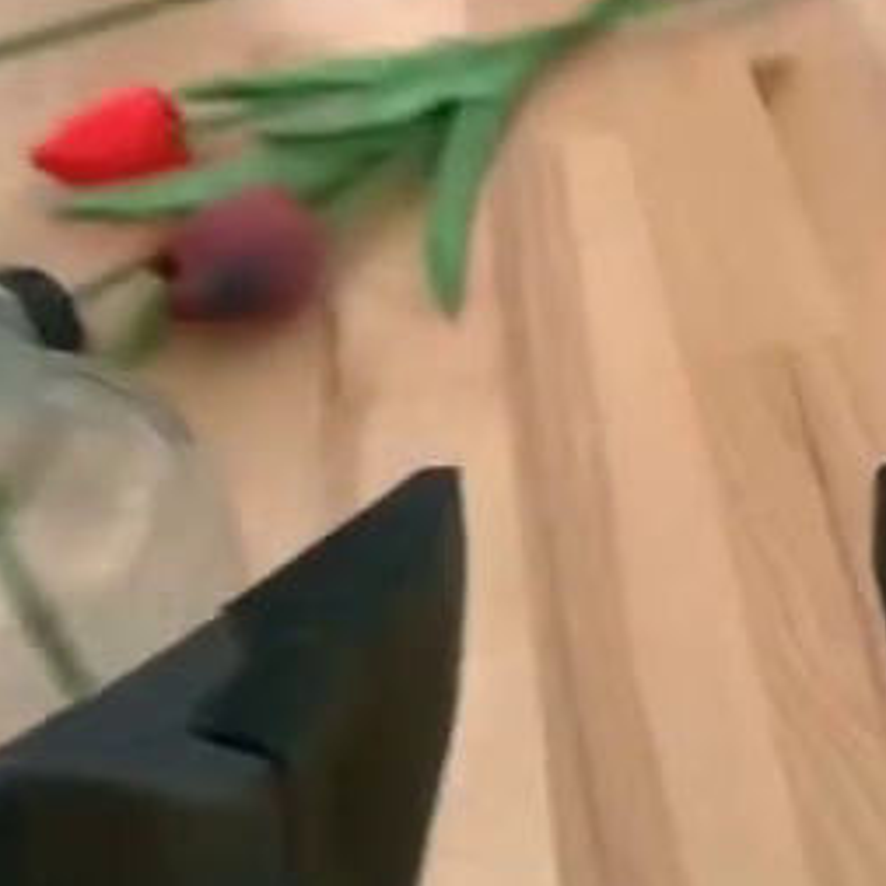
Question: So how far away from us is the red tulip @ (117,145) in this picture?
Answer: It's 33.4cm away.

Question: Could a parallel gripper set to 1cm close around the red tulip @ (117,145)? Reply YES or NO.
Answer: NO

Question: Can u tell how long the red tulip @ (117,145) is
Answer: It's 4.6cm long.

